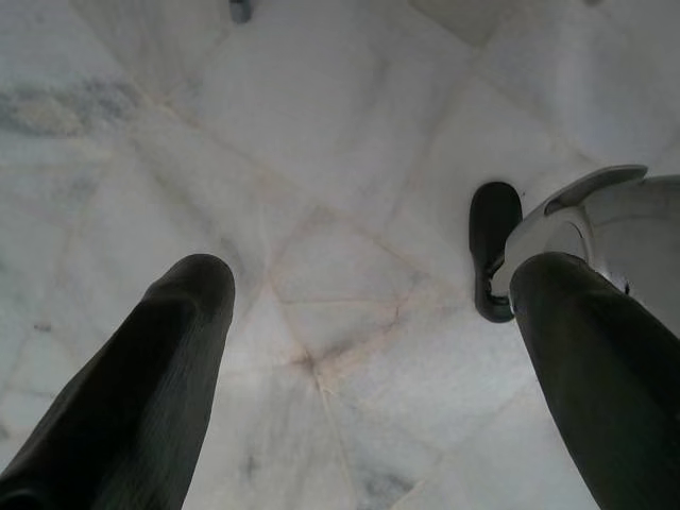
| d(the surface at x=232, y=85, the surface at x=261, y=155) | 102 millimetres |
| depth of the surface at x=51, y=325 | 680 millimetres |
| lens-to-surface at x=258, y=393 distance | 649 millimetres |
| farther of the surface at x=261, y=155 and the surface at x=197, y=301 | the surface at x=261, y=155 |
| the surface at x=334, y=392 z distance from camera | 633 millimetres |
